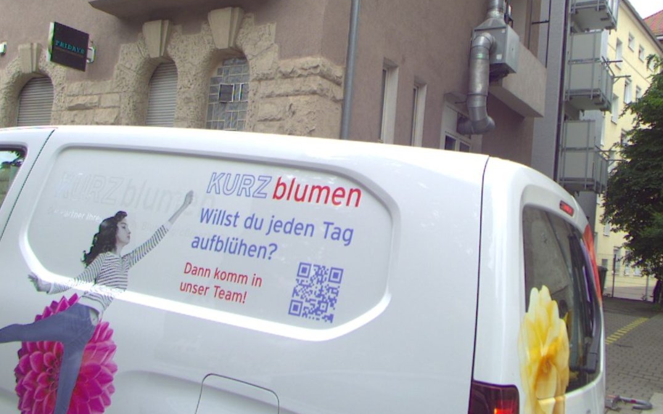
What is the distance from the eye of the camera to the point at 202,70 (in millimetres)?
8958

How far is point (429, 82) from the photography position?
399 inches

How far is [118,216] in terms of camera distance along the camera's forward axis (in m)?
2.24

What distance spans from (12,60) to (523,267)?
41.0 feet

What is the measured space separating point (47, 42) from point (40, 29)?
35 centimetres

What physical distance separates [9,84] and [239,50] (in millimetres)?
5819

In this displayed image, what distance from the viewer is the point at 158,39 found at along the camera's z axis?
9396 millimetres

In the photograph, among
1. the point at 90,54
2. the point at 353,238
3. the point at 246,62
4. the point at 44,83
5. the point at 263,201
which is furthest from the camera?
the point at 44,83

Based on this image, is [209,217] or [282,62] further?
[282,62]

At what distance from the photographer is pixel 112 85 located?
33.1 ft

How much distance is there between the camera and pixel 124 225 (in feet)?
7.26

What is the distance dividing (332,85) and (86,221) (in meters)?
5.76

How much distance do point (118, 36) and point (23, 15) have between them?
3011 millimetres

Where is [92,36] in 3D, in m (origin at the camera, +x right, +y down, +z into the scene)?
(-4.02, -2.78, 10.50)

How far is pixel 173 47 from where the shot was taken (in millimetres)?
9302

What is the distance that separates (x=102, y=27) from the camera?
10391 mm

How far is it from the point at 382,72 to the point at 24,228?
22.5 feet

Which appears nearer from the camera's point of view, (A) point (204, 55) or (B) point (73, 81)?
(A) point (204, 55)

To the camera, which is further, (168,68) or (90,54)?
(90,54)

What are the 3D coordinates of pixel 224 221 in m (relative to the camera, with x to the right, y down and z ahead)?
(-0.35, 0.05, 2.00)

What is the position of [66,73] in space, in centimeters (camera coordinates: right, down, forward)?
(-462, -224, 1086)

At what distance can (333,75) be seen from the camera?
778 cm

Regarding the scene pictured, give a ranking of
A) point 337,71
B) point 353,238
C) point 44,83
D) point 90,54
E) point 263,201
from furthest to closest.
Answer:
point 44,83 → point 90,54 → point 337,71 → point 263,201 → point 353,238
